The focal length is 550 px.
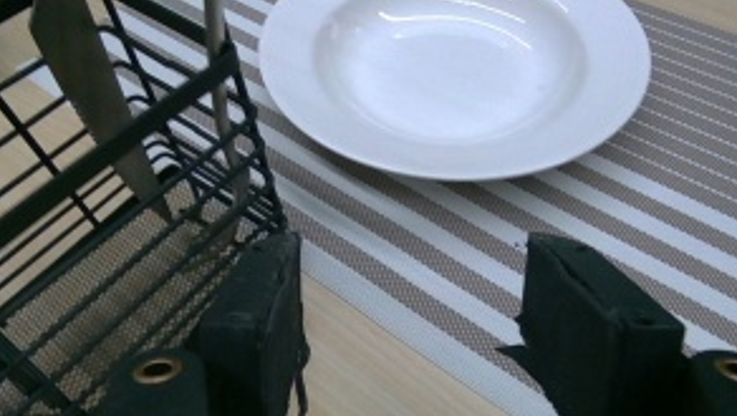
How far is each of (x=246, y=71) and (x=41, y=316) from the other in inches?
7.26

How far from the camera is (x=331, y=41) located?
0.332 m

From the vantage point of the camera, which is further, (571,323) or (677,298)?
(677,298)

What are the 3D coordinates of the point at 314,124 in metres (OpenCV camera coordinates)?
(-0.026, -0.040, 0.269)

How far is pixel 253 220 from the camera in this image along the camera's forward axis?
239 mm

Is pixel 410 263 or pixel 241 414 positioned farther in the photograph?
pixel 410 263

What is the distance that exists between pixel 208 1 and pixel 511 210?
0.187 meters

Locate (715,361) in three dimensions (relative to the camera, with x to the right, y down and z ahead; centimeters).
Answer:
(4.3, 1.9, 6.7)

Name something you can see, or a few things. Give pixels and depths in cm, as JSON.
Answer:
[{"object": "striped mat", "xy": [715, 150], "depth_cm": 29.7}, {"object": "white plate", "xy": [455, 54], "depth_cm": 34.0}]

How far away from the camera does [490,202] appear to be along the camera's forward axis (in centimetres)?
27.9

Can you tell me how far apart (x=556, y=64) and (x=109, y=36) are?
0.291 metres

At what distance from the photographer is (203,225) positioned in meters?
0.274

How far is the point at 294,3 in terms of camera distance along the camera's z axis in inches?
13.10

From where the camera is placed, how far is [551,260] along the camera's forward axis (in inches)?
3.43

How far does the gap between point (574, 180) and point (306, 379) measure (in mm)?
170

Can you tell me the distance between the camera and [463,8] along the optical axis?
0.358 m

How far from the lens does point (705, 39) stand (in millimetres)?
356

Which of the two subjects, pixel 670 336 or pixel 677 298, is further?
pixel 677 298
